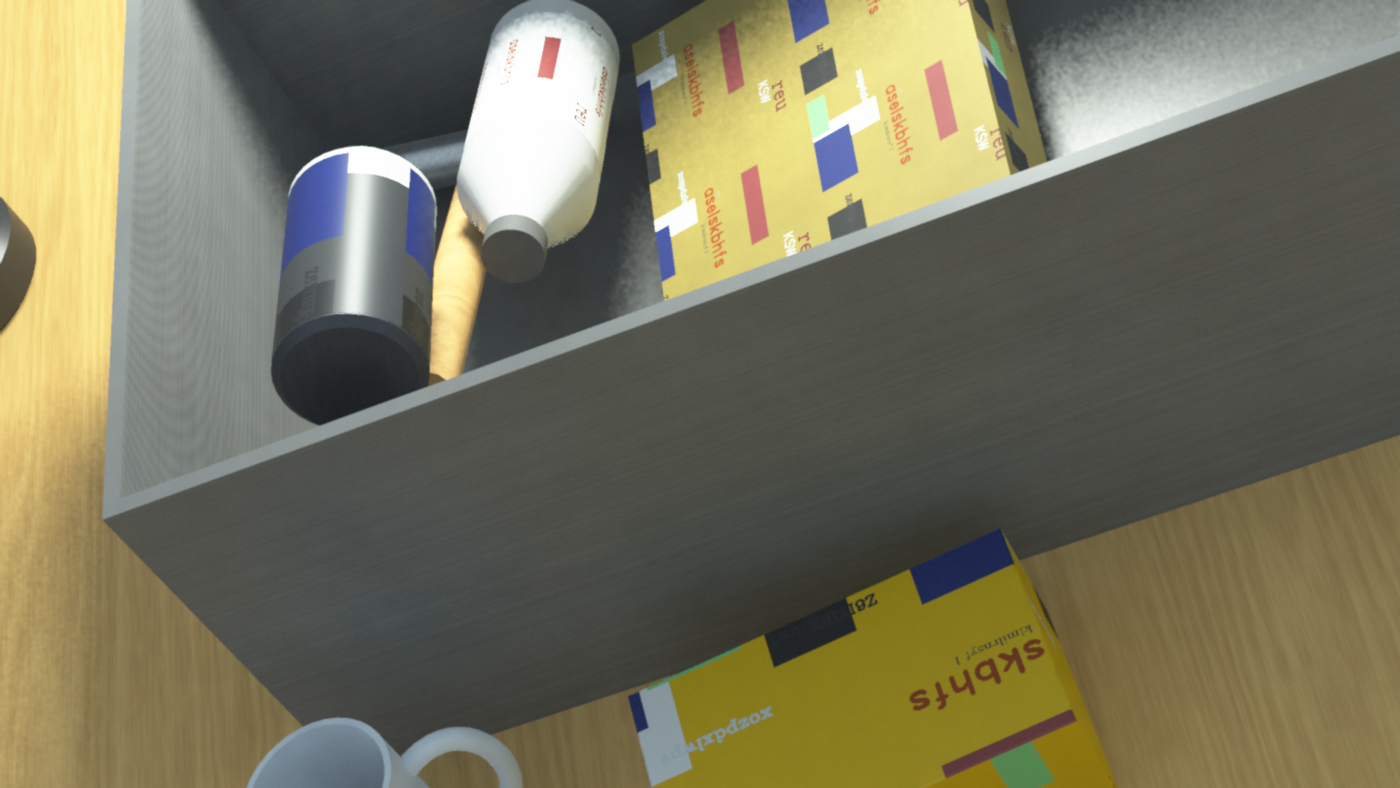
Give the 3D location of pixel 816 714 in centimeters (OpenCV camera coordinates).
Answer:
(4.7, 13.1, 117.8)

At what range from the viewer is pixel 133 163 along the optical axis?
51.85 inches

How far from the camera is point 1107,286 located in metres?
1.14

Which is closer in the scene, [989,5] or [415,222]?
[415,222]

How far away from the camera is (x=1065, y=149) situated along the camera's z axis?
1397 millimetres

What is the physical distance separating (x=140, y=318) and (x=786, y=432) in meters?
0.30

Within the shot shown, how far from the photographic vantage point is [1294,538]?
121.7 cm

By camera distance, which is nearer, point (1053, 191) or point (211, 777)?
point (1053, 191)

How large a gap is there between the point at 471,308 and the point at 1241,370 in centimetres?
35.7

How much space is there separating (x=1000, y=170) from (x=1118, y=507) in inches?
6.29

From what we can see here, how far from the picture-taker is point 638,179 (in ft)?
4.93

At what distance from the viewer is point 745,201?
4.507ft

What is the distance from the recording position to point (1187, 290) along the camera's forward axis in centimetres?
114.5

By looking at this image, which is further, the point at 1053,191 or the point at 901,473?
the point at 901,473

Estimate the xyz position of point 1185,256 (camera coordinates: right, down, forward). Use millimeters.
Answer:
(190, -54, 1130)

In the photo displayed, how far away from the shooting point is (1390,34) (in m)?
1.36

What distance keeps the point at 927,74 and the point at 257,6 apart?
0.37 metres
